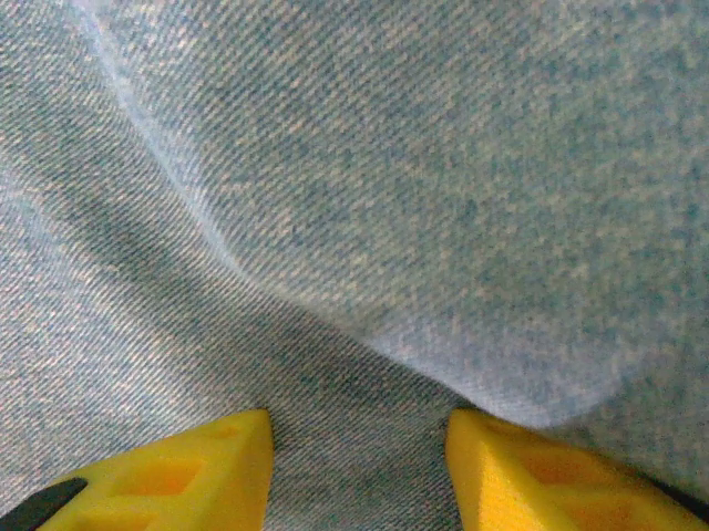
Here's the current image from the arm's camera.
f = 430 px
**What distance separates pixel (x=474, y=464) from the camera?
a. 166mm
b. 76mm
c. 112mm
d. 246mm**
b

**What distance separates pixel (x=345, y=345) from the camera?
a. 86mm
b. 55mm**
a

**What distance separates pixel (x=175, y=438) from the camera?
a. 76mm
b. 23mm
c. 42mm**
a

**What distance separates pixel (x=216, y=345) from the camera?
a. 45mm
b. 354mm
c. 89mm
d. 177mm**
c

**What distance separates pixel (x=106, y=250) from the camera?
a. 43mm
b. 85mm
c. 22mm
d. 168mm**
b

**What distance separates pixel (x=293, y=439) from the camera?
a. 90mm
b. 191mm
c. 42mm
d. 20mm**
a

